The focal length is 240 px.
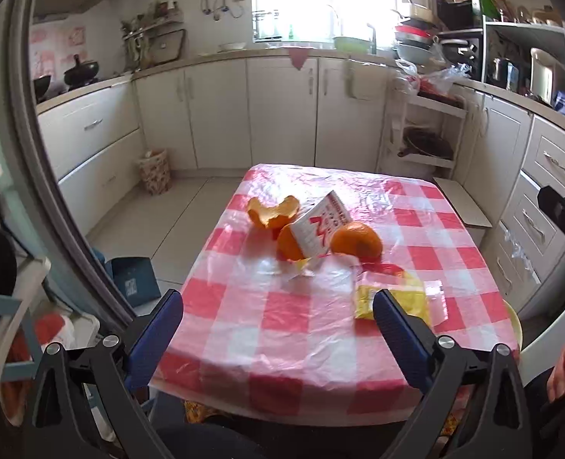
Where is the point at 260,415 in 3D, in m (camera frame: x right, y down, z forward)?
(-0.024, 0.213, 0.207)

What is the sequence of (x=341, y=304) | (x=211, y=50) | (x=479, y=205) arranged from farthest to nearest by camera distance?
(x=211, y=50)
(x=479, y=205)
(x=341, y=304)

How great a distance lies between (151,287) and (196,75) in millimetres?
1103

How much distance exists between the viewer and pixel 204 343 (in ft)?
0.76

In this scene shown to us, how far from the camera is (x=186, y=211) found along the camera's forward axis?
47.05 inches

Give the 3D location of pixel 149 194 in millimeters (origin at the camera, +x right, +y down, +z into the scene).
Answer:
(-850, -218, 1329)

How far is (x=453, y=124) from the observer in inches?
35.64

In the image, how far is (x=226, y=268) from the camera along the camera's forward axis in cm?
32.6

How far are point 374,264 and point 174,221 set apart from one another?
106.1cm

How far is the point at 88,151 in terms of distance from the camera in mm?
849

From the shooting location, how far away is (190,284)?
0.977 feet

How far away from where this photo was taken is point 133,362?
0.06 meters

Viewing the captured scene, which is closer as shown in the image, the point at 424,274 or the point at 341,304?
the point at 341,304

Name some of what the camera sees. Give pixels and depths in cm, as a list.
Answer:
- orange [357,239]: 34.2 cm
- white carton [320,225]: 35.6 cm
- yellow wrapper [412,300]: 27.0 cm

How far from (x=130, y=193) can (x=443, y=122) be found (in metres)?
1.92

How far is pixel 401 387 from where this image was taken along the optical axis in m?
0.19

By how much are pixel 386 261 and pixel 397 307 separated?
0.27 m
